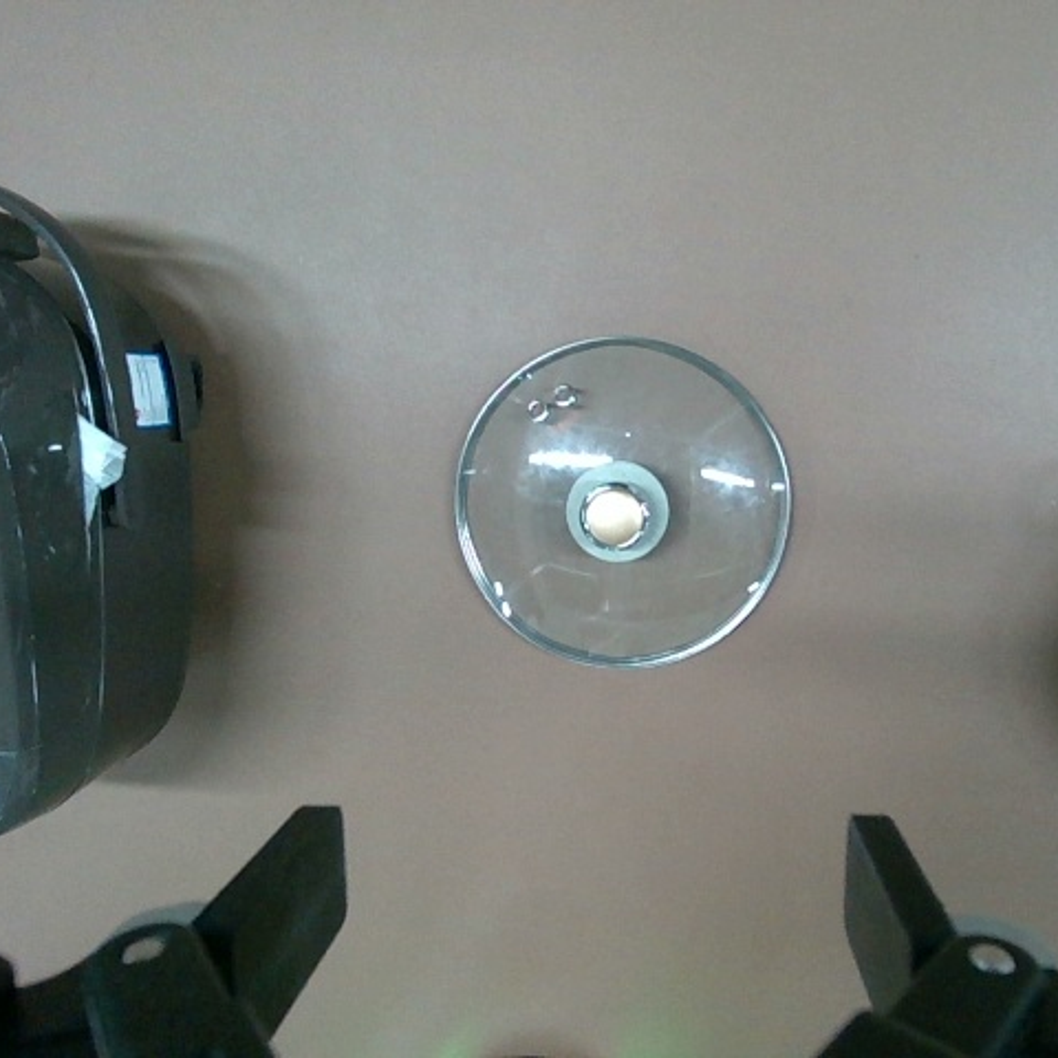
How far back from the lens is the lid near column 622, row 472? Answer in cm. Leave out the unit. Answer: 59.3
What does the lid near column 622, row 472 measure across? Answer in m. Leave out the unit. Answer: 0.242
